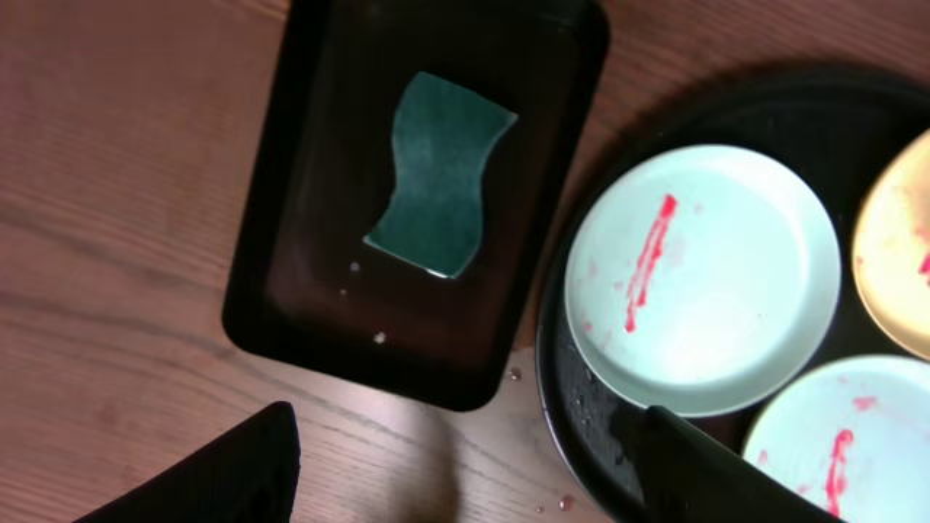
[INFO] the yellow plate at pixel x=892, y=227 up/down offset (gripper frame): Down 5 centimeters
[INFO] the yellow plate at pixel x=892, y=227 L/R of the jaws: Right
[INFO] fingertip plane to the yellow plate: 22 centimeters
